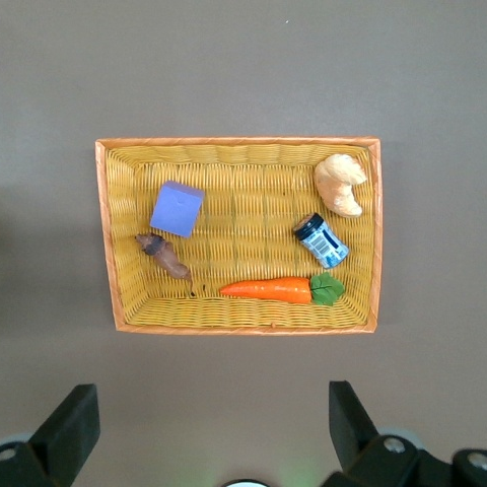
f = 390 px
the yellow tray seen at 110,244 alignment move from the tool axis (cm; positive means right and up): [-17.2, 1.5]
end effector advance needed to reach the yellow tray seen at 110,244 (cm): 40.1
